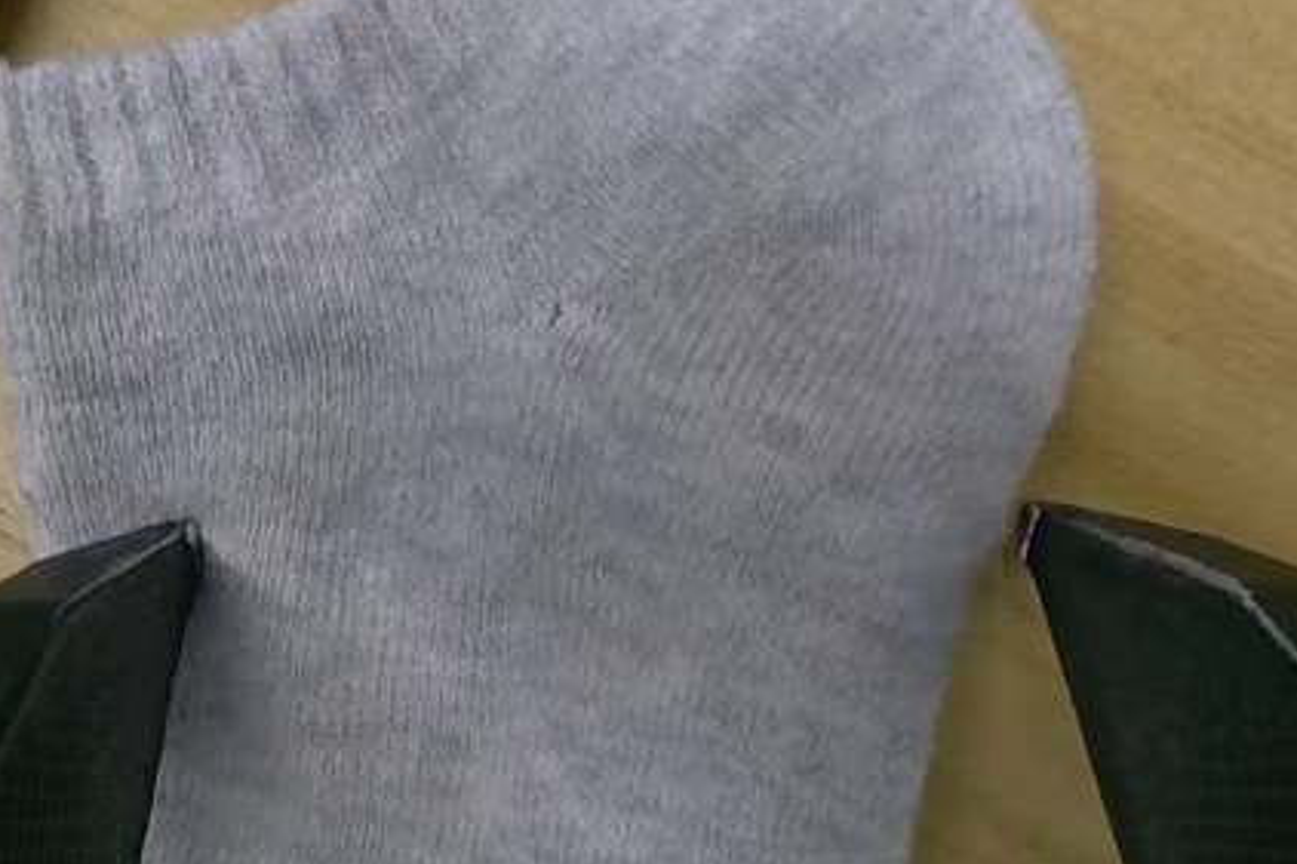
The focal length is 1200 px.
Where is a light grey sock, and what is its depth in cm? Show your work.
Location: (582, 293)
Edge pixels: (29, 502), (1056, 396)
Size in pixels = √((1056 - 29)² + (502 - 396)²) = 1032 px
Actual size ≈ 8.5 cm
Depth = focal length · actual size / size in pixels = 1200 · 8.5 / 1032 = 9.9 cm
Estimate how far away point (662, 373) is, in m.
0.095
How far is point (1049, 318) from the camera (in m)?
0.097
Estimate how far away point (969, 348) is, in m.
0.096
